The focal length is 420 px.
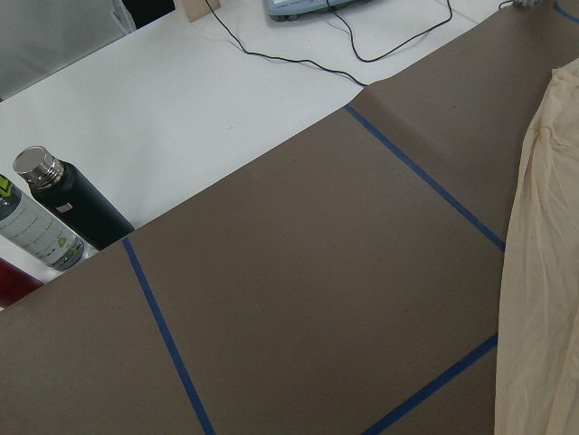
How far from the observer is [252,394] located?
0.475m

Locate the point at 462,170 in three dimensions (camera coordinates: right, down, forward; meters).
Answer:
(0.237, -0.067, 0.578)

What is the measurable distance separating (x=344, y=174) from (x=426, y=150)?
123mm

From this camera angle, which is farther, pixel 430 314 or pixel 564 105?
pixel 564 105

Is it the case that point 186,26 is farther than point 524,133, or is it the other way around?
point 186,26

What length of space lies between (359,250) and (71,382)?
0.397 m

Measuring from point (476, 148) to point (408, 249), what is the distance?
190mm

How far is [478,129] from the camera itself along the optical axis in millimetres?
610

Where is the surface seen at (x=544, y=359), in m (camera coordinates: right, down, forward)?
(0.265, 0.145, 0.437)

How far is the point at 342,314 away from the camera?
0.504m

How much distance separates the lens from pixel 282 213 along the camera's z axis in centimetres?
59.6

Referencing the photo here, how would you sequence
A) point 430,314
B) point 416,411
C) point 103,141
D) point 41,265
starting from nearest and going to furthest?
point 416,411, point 430,314, point 41,265, point 103,141

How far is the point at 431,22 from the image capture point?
0.918 metres

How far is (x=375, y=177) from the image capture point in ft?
1.965

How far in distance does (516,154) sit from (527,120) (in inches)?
2.59

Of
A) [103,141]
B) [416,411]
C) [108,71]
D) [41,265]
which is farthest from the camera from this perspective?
[108,71]

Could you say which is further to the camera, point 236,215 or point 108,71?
point 108,71

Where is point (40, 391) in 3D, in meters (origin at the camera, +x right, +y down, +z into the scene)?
(-0.311, 0.214, 0.522)

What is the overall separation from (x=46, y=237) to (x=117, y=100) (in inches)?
16.49

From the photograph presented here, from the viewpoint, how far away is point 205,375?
0.496m

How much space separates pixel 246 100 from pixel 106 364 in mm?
583

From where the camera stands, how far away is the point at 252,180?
636mm

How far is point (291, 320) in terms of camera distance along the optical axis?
0.512m
